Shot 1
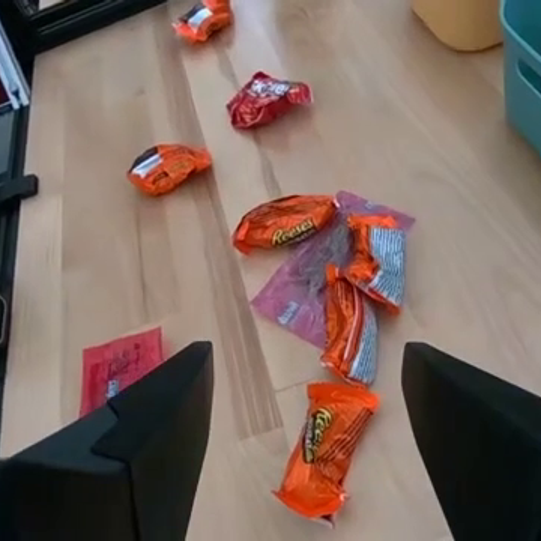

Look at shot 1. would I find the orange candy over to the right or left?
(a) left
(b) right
(a)
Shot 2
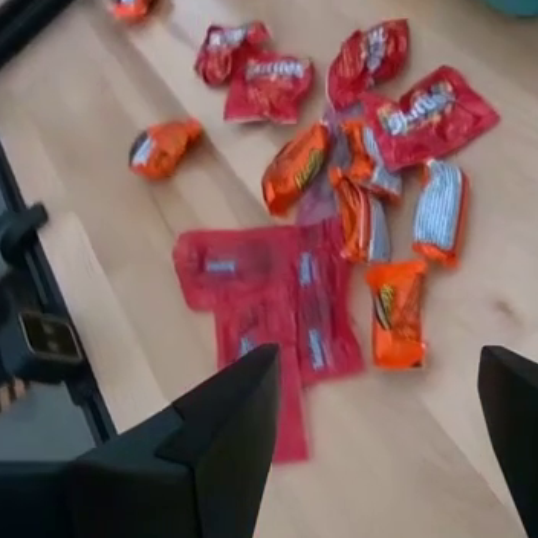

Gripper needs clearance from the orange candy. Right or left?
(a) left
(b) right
(a)
